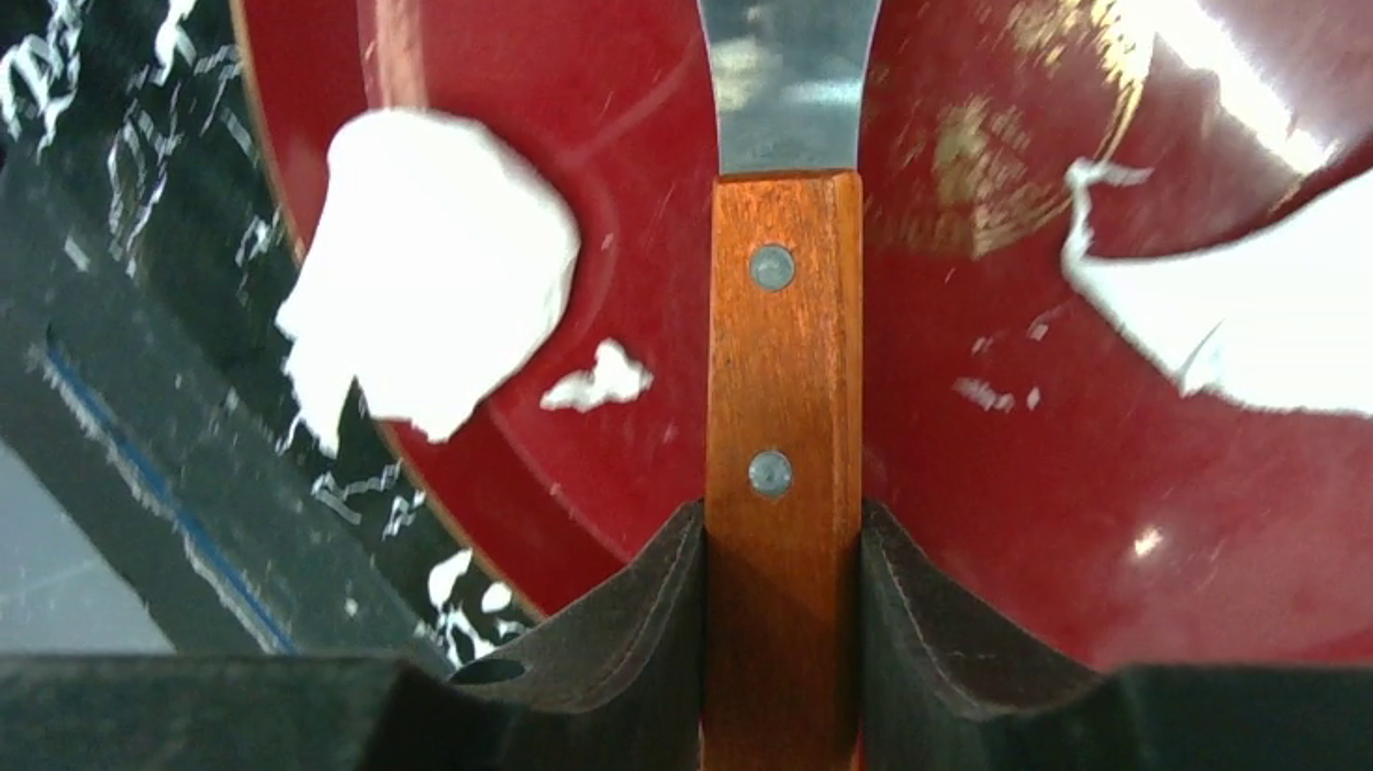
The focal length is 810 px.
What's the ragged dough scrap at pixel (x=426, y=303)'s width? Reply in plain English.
Best guess: 0.057 meters.
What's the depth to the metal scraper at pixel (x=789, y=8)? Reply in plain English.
It's roughly 0.120 meters from the lens.
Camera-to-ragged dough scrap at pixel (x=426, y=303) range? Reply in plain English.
About 0.185 meters.
